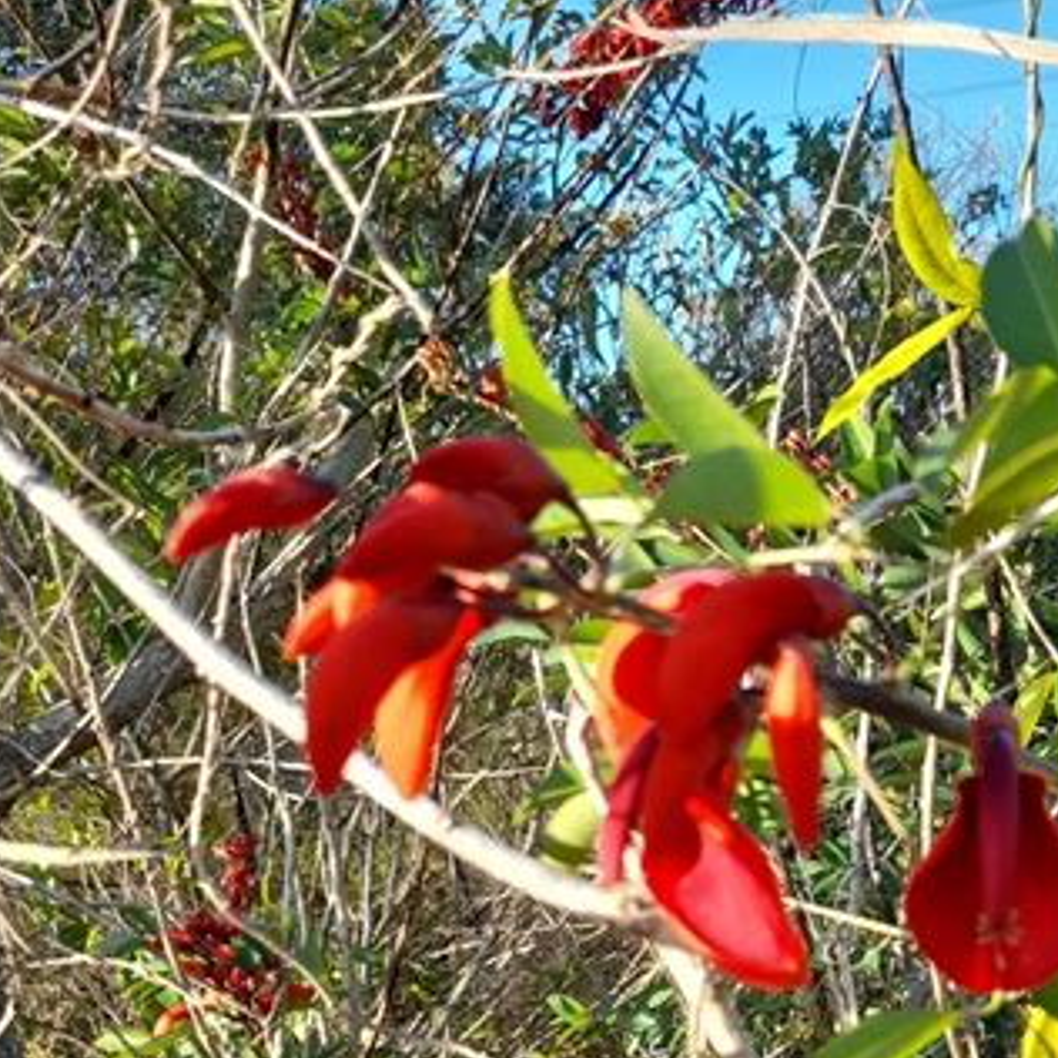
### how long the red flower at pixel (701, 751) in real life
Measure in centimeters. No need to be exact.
6 cm

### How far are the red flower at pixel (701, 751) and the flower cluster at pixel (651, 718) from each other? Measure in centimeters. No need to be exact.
5 cm

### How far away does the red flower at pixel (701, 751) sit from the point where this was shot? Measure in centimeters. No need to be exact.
52 cm

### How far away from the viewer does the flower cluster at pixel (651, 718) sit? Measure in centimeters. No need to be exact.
56 cm

